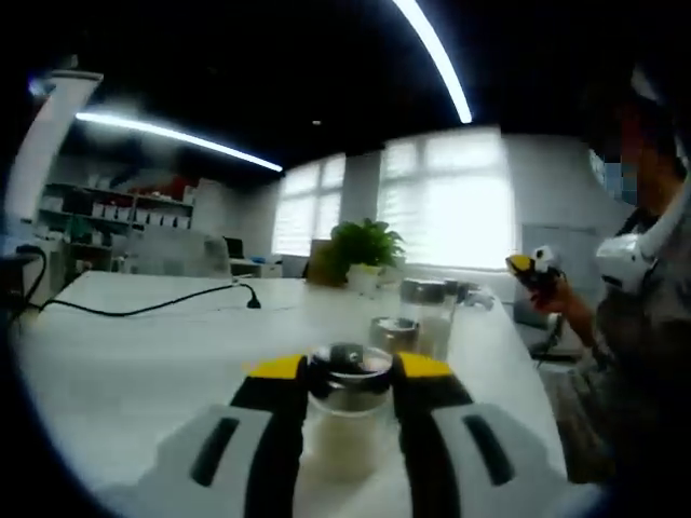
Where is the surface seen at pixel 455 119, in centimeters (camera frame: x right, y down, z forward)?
(141.1, -185.1, 238.9)

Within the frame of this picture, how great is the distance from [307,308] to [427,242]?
87.62 inches

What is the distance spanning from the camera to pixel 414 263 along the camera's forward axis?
8.643ft

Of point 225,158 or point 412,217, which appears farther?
point 225,158

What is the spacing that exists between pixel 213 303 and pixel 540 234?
2.32 metres

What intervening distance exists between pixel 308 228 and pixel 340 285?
2802mm

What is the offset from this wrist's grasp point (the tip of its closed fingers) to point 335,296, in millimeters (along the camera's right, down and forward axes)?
(-59, 110, 776)

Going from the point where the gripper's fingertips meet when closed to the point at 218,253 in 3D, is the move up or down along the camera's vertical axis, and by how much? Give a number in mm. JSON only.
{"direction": "up", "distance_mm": 82}

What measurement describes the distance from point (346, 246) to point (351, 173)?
256.8cm

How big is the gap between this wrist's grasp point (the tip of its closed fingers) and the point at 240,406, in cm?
7.6

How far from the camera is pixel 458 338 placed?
40.8 cm

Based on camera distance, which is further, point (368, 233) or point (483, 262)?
point (483, 262)

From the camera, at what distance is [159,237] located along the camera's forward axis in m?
1.00

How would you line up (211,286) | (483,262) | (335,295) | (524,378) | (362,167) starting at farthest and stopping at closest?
(362,167), (483,262), (335,295), (211,286), (524,378)

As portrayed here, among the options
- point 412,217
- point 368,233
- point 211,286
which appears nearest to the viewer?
point 211,286

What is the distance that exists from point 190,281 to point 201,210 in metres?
4.49

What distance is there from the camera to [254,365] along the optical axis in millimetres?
239

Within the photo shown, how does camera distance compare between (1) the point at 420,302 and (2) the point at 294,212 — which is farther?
(2) the point at 294,212

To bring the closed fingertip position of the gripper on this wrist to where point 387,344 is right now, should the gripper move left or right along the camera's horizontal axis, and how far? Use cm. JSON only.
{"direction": "right", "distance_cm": 3.2}

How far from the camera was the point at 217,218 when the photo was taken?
14.848 feet

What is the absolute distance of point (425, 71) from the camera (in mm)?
1735

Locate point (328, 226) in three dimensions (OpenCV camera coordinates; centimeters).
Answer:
(-34.4, -48.5, 355.6)

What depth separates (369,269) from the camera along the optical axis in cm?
104.0

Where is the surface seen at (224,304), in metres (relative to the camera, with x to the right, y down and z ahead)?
(-0.326, 0.125, 0.508)

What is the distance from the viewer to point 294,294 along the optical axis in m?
0.84

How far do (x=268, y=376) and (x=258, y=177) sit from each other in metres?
5.83

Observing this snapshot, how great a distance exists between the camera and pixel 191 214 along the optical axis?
399.6cm
